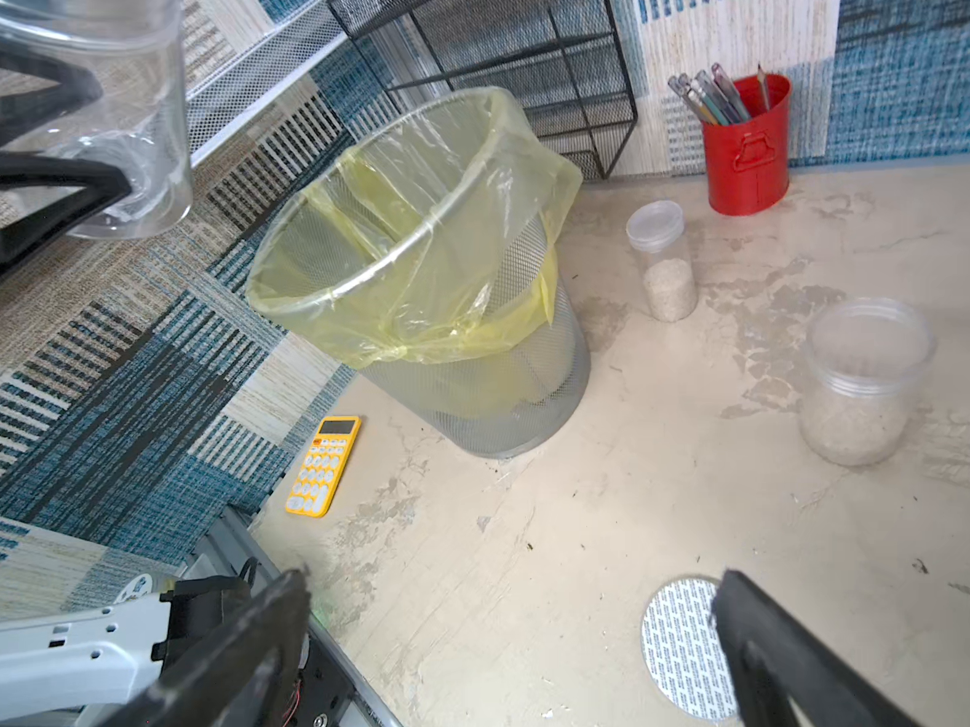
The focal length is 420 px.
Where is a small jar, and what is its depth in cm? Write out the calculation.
Location: (657, 221)
Opposite edges: (651, 203), (672, 321)
Size in the image = sqrt((672 - 651)**2 + (321 - 203)**2) = 120 px
Real size ~ 12.7 cm
Depth = focal length * real size / size in the image = 420 * 12.7 / 120 = 44.5 cm
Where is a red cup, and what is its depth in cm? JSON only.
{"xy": [747, 147], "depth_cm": 46.2}
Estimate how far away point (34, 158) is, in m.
0.185
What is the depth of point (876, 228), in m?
0.439
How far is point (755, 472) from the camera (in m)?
0.362
